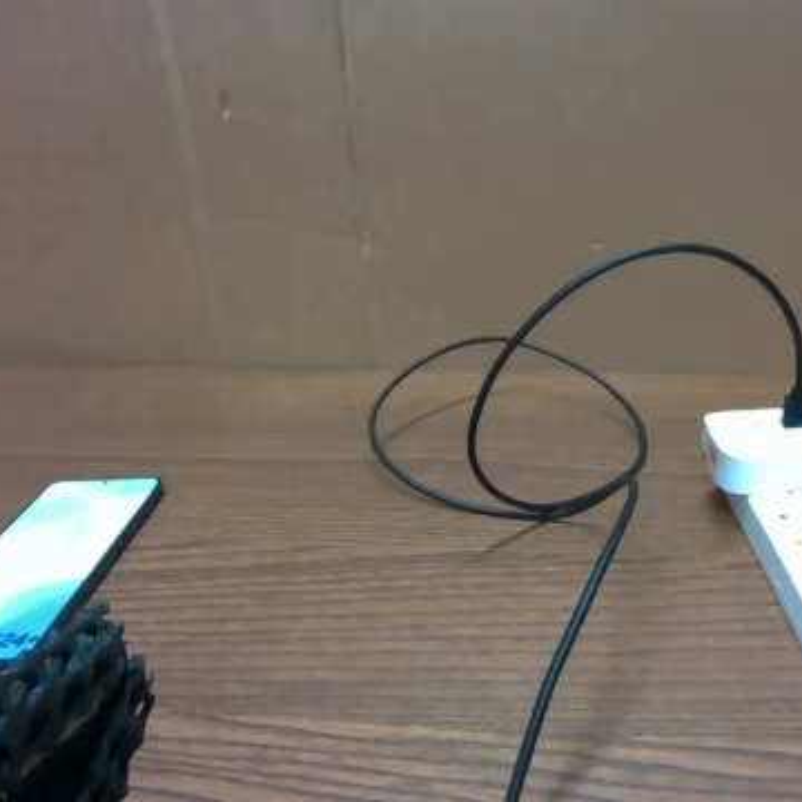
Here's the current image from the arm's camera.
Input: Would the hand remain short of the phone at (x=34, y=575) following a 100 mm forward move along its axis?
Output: yes
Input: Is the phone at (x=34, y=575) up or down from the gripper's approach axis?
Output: down
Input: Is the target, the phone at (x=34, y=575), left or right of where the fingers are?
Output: left
